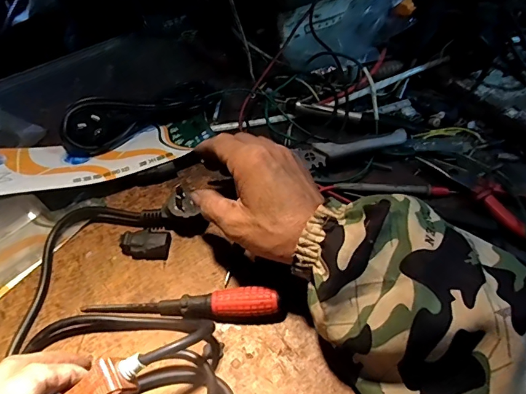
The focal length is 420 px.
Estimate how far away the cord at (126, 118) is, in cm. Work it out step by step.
Opposite edges: (62, 144), (206, 84)
True size: about 18.1 cm
Size in pixels = sqrt((206 - 62)^2 + (144 - 84)^2) = 156 px
Depth = focal length * true size / size in pixels = 420 * 18.1 / 156 = 48.7 cm
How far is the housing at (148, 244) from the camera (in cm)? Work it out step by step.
Opposite edges: (119, 242), (170, 245)
True size: about 4.7 cm
Size in pixels = sqrt((170 - 119)^2 + (245 - 242)^2) = 51 px
Depth = focal length * true size / size in pixels = 420 * 4.7 / 51 = 38.7 cm
